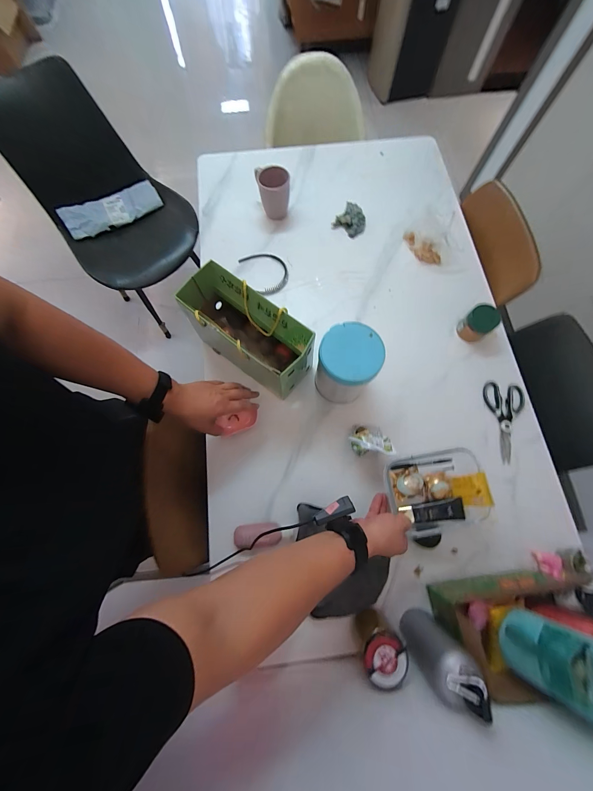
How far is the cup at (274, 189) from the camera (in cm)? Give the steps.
Edge pixels: (269, 165), (281, 220)
Actual span: about 16.1 cm
Span in pixels = sqrt((281 - 269)^2 + (220 - 165)^2) = 56 px
Focal length: about 290 px
Depth = focal length * actual span / span in pixels = 290 * 16.1 / 56 = 83.4 cm
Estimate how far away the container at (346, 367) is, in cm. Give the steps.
Edge pixels: (349, 321), (349, 403)
Actual span: about 18.1 cm
Span in pixels = 403 - 321 = 82 px
Depth = focal length * actual span / span in pixels = 290 * 18.1 / 82 = 64.0 cm
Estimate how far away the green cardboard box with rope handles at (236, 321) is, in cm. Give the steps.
Edge pixels: (186, 283), (307, 372)
Actual span: about 35.3 cm
Span in pixels = sqrt((307 - 186)^2 + (372 - 283)^2) = 150 px
Depth = focal length * actual span / span in pixels = 290 * 35.3 / 150 = 68.2 cm
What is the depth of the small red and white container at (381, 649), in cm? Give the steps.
Edge pixels: (373, 608), (392, 691)
Actual span: about 15.3 cm
Span in pixels = sqrt((392 - 373)^2 + (691 - 608)^2) = 85 px
Depth = focal length * actual span / span in pixels = 290 * 15.3 / 85 = 52.2 cm
